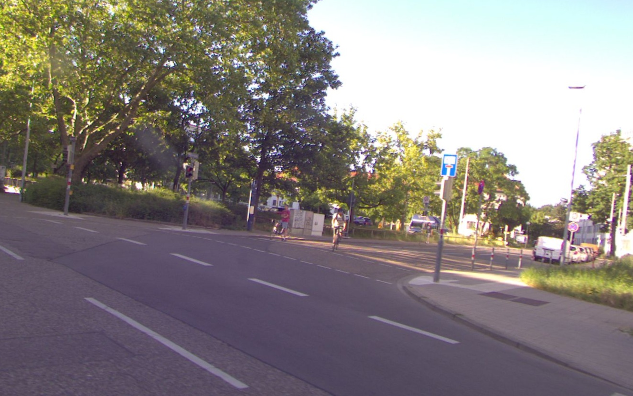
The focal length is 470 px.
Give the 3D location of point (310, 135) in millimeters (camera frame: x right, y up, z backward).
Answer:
(-426, 3748, -29371)

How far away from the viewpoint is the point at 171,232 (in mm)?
20005

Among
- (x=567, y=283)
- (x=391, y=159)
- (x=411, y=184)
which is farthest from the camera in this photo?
(x=411, y=184)

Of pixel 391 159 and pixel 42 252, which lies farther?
pixel 391 159

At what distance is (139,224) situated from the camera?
21364mm

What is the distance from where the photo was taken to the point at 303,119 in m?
30.4

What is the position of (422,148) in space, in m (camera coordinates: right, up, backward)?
(9.97, 4.57, -46.68)

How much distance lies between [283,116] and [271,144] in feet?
9.84

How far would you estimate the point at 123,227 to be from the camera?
18959 millimetres

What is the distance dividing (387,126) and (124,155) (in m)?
24.8

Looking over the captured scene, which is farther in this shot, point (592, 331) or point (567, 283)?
point (567, 283)

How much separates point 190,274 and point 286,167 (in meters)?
24.2

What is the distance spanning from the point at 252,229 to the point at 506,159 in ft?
225

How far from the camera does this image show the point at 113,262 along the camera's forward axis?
9025 millimetres

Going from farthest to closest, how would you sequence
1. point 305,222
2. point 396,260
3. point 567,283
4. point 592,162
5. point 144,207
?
point 592,162 → point 305,222 → point 144,207 → point 396,260 → point 567,283

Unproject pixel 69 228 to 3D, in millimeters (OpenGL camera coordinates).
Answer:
(-8015, -956, -14523)

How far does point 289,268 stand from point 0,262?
7042mm

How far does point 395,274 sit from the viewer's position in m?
15.5

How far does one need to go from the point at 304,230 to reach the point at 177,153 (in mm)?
11863

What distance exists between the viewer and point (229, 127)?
24010mm

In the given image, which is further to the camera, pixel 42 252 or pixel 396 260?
pixel 396 260

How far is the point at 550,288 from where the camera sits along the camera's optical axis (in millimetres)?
14854

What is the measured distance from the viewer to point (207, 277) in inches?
354
